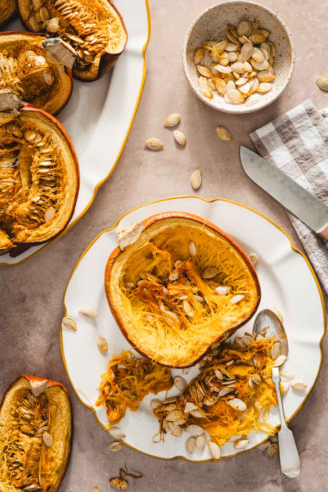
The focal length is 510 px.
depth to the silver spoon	0.551 m
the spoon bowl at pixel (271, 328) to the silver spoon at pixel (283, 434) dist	0.113 m
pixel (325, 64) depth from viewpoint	0.575 m
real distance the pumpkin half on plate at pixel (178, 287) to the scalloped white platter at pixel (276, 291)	0.110 m
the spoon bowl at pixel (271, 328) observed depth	0.562 m
